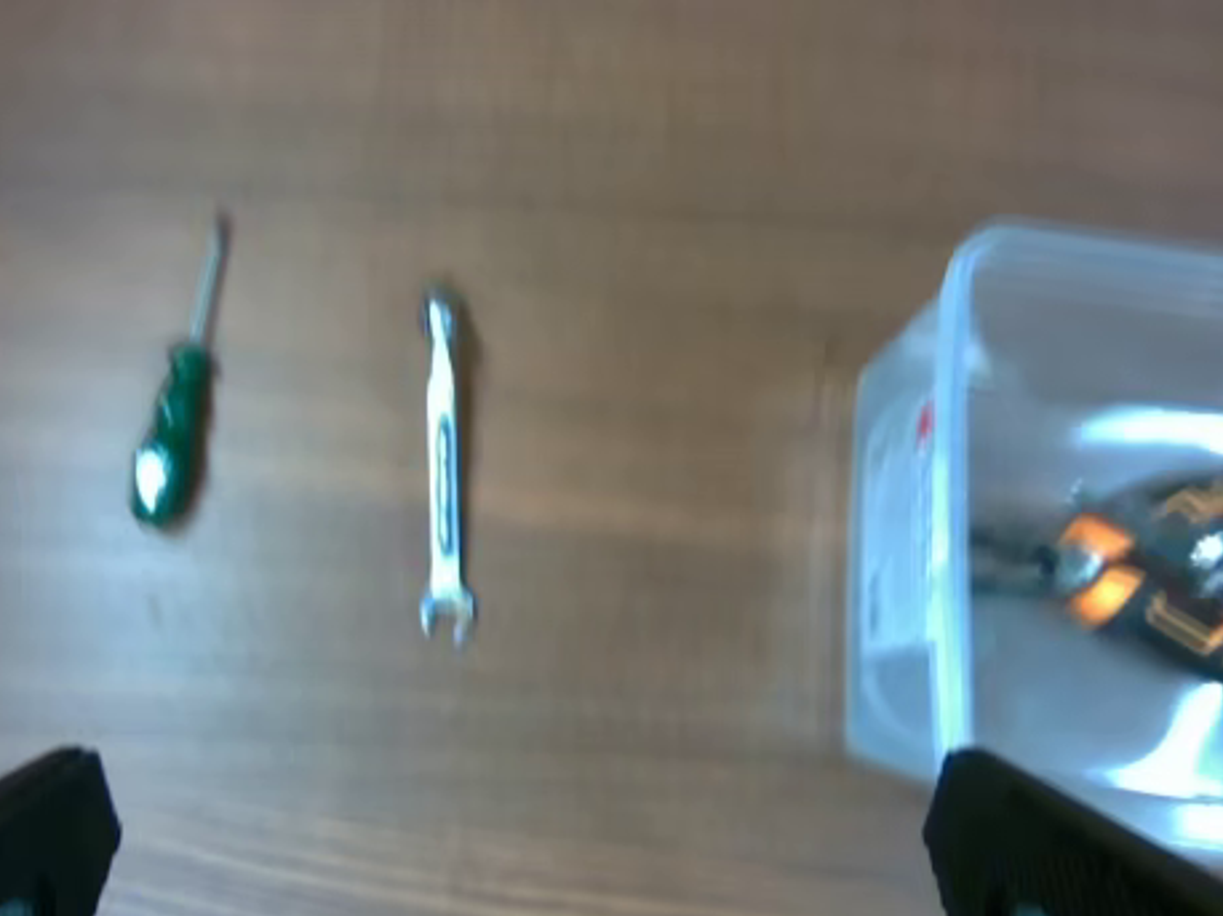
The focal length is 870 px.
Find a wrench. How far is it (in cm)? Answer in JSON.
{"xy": [447, 602], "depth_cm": 33.3}
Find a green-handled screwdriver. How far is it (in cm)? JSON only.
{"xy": [172, 449], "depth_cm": 33.1}
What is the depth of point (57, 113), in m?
0.374
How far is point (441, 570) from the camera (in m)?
0.332
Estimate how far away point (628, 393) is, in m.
0.359
